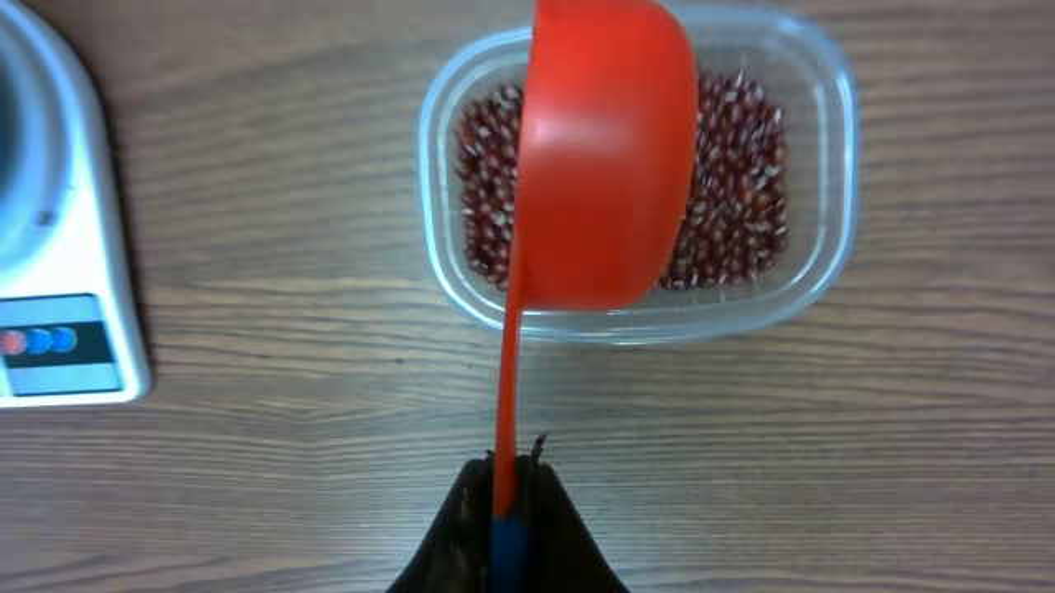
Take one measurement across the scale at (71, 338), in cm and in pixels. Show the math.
Physical size ~ 18.1 cm
Opposite edges: (75, 56), (75, 402)
Apparent size = 402 - 56 = 346 px
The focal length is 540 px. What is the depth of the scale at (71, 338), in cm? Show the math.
Distance from the camera = focal length * physical size / apparent size = 540 * 18.1 / 346 = 28.2 cm
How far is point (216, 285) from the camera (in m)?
0.29
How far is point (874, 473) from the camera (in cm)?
27.3
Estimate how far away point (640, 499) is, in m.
0.29
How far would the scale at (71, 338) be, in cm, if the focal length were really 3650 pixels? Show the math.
Distance from the camera = focal length * physical size / apparent size = 3650 * 18.1 / 346 = 190.9 cm
